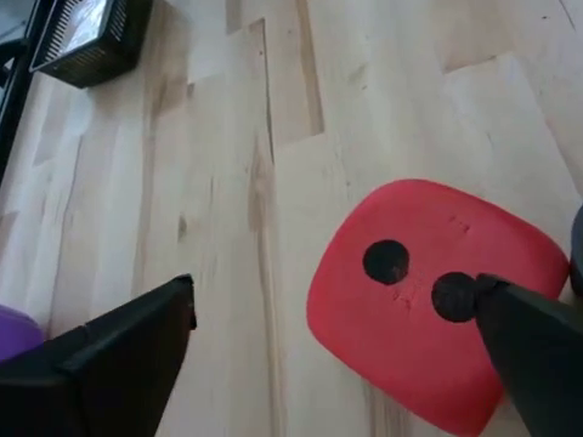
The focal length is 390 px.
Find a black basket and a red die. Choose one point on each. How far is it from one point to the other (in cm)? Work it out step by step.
Black basket: at (100, 60), depth ≈ 41.8 cm
Red die: at (422, 231), depth ≈ 14.6 cm
Difference in the image plane ≈ 31.4 cm
Depth difference = 41.8 - 14.6 = 27.2 cm
Straight-line distance = sqrt(difference in the image plane^2 + depth difference^2) = sqrt(31.4^2 + 27.2^2) = 41.5 cm
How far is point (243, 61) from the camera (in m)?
0.362
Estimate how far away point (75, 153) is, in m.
0.422
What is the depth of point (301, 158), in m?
0.289
